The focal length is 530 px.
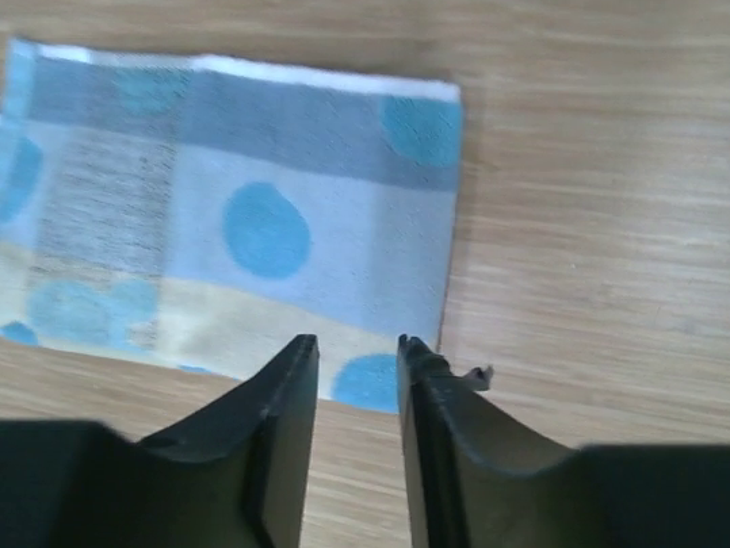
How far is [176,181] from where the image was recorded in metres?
0.235

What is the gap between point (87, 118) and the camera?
0.806 ft

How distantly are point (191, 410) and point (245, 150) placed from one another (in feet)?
0.510

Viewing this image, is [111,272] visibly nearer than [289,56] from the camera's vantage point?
No

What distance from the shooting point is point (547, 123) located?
0.665ft

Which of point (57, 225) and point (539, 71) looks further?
point (57, 225)

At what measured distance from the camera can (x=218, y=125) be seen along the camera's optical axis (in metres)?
0.226

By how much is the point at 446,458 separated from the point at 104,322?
22.5cm

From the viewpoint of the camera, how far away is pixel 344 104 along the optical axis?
0.662 ft

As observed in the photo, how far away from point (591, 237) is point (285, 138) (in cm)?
13.0

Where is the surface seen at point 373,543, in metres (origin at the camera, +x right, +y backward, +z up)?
(0.005, -0.290, -0.150)

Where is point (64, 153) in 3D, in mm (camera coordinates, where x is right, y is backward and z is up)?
(-140, -247, 56)

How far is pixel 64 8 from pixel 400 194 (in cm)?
18.1

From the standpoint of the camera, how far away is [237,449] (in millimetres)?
70

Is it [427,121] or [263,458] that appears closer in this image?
[263,458]

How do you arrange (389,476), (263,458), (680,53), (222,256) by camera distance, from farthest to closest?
1. (389,476)
2. (222,256)
3. (680,53)
4. (263,458)

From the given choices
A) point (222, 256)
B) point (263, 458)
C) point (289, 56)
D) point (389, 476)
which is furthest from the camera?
point (389, 476)

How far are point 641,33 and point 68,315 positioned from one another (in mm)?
268

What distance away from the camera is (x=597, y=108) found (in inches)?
7.73

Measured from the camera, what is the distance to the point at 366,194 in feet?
0.681

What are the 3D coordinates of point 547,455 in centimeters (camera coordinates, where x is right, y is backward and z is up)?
(2.4, -7.0, -2.4)

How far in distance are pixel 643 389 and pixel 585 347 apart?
3.1cm

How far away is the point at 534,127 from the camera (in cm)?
20.4
